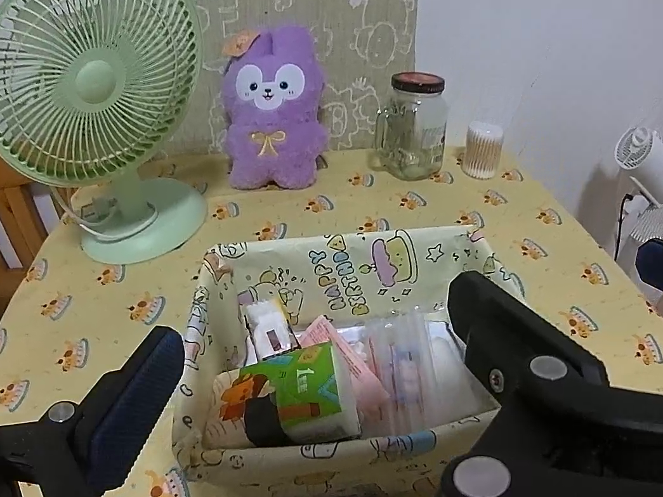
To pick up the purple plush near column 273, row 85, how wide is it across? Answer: Something like 124 millimeters.
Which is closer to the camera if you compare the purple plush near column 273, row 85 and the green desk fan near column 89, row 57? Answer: The green desk fan is the nearer one.
